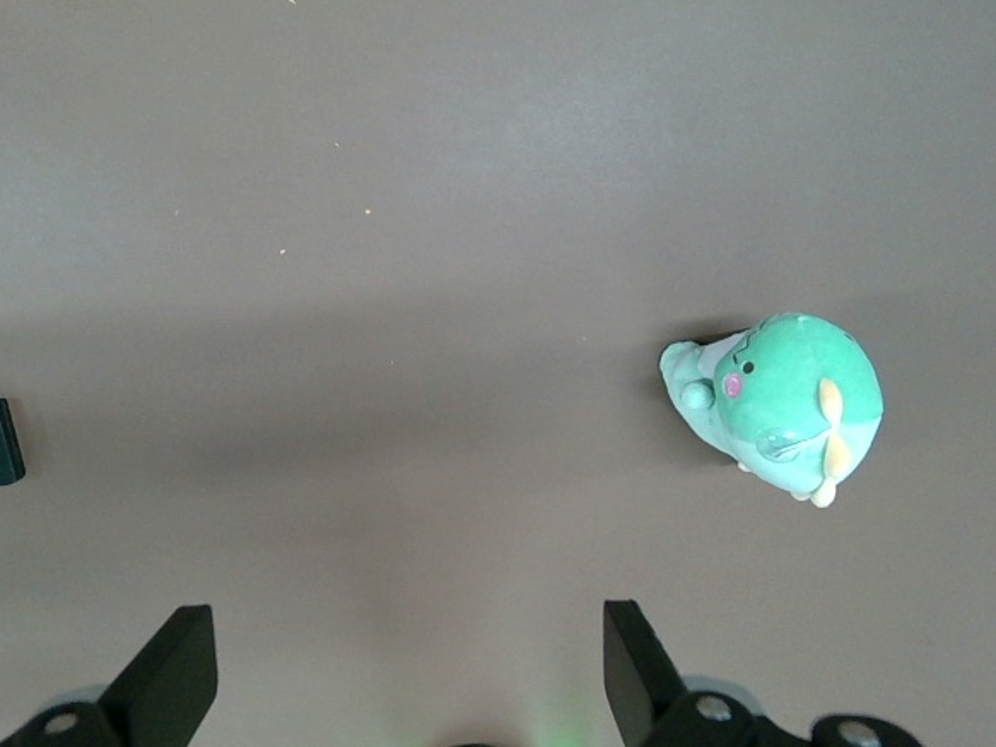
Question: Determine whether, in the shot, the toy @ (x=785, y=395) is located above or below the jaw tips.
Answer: Above

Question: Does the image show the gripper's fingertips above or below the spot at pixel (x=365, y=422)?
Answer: Below

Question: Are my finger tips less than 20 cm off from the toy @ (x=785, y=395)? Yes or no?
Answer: No

